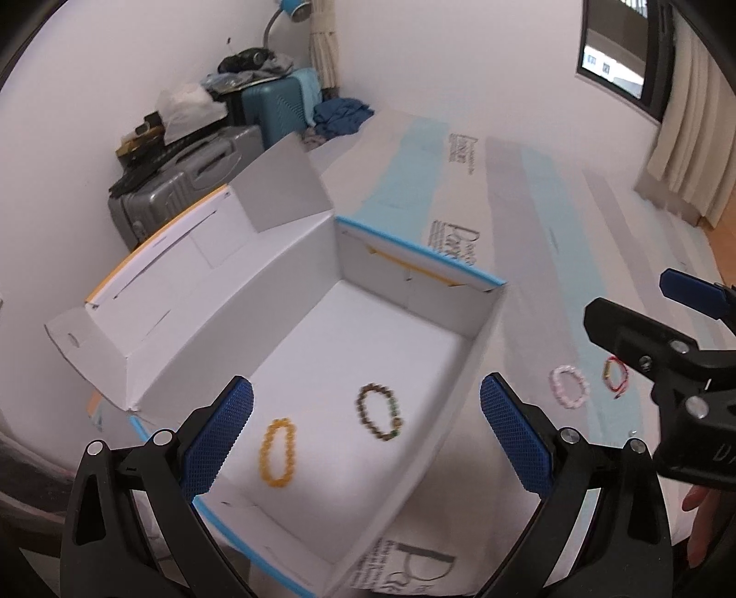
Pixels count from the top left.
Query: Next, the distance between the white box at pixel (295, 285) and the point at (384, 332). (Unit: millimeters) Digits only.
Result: 133
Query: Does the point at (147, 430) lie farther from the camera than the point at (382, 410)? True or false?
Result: False.
